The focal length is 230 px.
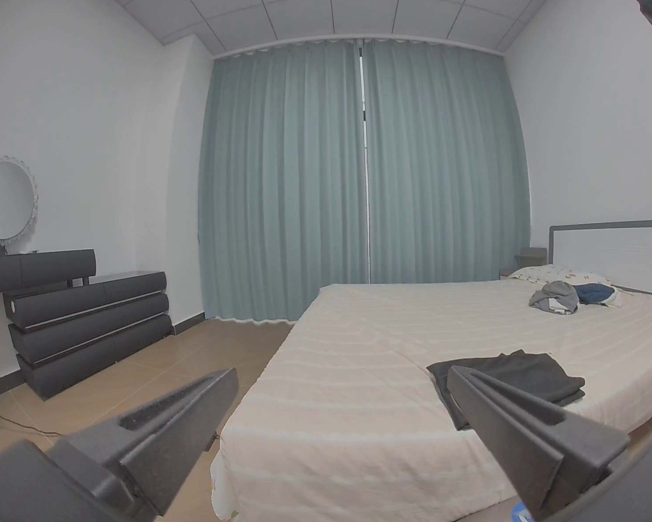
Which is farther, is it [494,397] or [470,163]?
[470,163]

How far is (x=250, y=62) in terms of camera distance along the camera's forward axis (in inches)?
77.75

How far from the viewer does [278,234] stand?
206.6cm

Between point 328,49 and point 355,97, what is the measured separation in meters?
0.707

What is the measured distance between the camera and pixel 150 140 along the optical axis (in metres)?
1.675

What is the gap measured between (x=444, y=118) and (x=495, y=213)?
102.6 cm

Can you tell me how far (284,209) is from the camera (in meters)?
2.033

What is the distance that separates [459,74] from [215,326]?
3.510 m

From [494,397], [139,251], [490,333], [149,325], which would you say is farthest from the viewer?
[139,251]

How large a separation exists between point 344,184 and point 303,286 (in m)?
0.978

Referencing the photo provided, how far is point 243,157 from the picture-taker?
2.053 m

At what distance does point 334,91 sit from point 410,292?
6.393 ft

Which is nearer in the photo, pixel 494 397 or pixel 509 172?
pixel 494 397

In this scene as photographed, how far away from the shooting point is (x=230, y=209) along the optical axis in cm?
209.8

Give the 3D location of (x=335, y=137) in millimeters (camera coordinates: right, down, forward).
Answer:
(74, -1120, 1929)

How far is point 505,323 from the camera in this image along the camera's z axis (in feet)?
2.357

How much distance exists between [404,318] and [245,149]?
2.073 m

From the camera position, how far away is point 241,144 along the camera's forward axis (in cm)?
204.7

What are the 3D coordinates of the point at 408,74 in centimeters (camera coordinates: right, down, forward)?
(79.4, -185.0, 180.0)

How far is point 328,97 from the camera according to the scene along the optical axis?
1.906 m

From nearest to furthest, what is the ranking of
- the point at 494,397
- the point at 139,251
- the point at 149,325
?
the point at 494,397 → the point at 149,325 → the point at 139,251

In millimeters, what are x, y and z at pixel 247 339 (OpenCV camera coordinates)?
(-635, 630, 1745)
